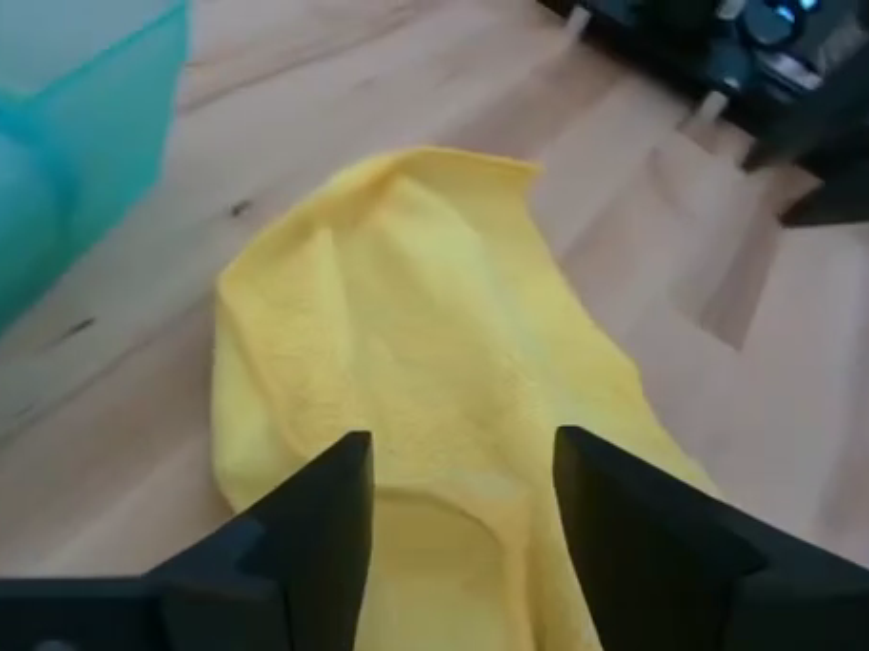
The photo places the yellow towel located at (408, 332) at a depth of 21.9 cm.
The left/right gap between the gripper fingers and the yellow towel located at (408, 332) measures 0.9 cm left.
